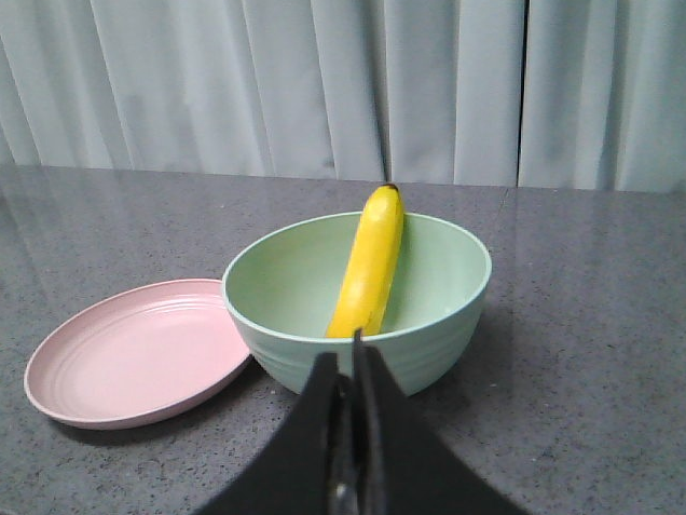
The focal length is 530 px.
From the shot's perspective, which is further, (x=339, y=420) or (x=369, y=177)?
(x=369, y=177)

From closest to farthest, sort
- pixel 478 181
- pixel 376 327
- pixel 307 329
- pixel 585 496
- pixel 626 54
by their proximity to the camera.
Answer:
1. pixel 585 496
2. pixel 376 327
3. pixel 307 329
4. pixel 626 54
5. pixel 478 181

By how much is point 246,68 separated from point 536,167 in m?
0.47

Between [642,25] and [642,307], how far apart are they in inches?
14.05

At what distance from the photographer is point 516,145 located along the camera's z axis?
2.461 feet

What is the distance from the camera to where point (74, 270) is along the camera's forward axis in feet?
2.18

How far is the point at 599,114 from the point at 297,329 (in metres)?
0.50

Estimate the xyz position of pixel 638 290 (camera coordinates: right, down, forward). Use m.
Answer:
(0.277, 0.031, 0.506)

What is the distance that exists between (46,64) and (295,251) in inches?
32.49

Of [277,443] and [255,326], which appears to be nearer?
[277,443]

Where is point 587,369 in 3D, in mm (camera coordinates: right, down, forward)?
(188, 86, 416)

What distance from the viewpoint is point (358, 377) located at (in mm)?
99

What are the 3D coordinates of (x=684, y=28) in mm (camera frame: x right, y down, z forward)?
(390, -262, 607)

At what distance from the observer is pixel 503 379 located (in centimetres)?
41.4

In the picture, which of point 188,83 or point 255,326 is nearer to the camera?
point 255,326

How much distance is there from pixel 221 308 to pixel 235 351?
0.07 metres

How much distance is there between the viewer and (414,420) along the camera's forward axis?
0.277 feet

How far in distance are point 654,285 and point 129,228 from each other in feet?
2.17

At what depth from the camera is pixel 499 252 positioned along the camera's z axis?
60.1 cm

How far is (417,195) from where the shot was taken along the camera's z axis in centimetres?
78.1

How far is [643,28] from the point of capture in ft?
2.05

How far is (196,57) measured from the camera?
878 millimetres

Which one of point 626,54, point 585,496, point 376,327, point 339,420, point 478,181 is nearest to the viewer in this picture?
point 339,420
